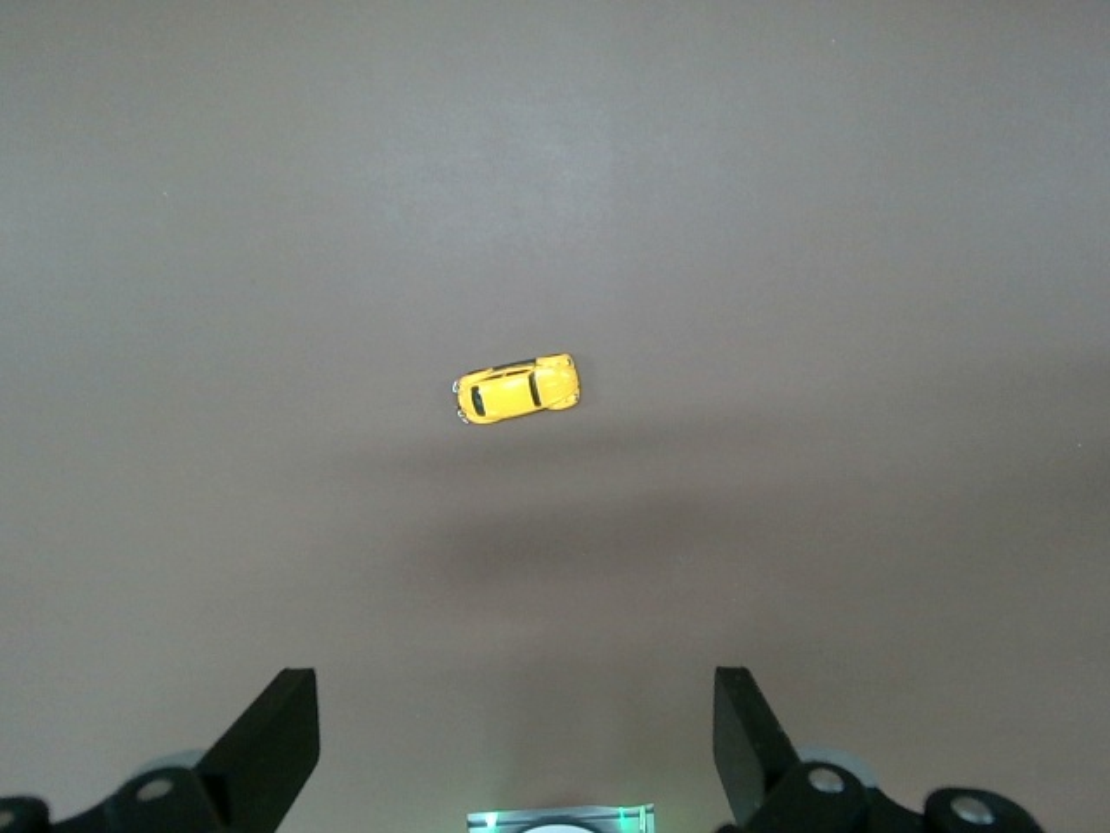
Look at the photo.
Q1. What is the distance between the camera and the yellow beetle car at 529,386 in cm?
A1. Approximately 57.1 cm.

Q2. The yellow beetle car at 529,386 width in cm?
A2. It measures about 4.5 cm.

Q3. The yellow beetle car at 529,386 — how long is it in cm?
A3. That's around 10.4 cm.

